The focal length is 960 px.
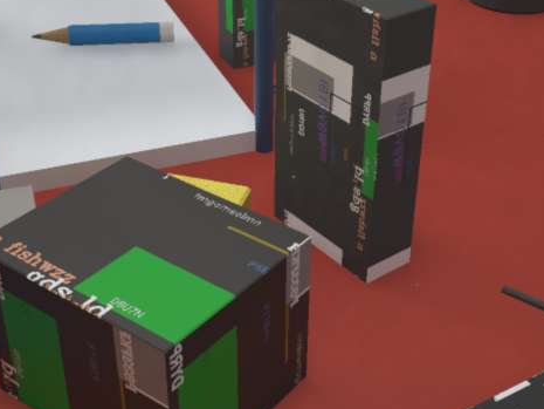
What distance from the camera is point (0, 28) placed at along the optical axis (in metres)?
0.852

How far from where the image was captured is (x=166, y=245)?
45.5 cm

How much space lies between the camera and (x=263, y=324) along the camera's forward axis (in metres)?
0.454

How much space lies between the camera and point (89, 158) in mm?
669

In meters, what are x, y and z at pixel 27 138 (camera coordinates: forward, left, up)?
(0.691, 0.174, 0.047)

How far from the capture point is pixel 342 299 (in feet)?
1.867

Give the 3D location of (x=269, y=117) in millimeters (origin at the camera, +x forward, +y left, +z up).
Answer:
(695, 2, 63)

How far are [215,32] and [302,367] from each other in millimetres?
464

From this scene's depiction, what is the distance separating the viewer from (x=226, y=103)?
2.424ft

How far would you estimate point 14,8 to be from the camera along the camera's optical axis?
0.890 meters

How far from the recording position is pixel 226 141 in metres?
0.700

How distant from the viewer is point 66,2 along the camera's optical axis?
90.4 cm

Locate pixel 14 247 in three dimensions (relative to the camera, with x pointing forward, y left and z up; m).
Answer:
(0.453, 0.120, -0.020)
